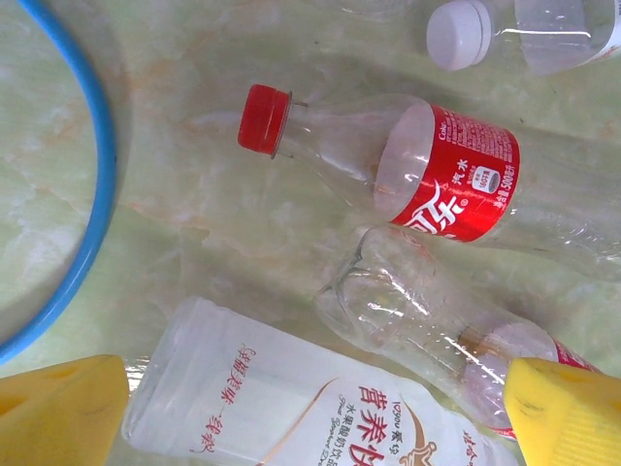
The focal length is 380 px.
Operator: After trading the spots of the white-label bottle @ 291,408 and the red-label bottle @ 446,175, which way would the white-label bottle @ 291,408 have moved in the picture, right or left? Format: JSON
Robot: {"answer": "right"}
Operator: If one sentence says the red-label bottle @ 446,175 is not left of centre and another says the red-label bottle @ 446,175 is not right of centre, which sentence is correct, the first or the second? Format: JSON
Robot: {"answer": "the first"}
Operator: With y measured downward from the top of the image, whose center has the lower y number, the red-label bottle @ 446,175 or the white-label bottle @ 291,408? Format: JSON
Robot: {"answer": "the red-label bottle"}
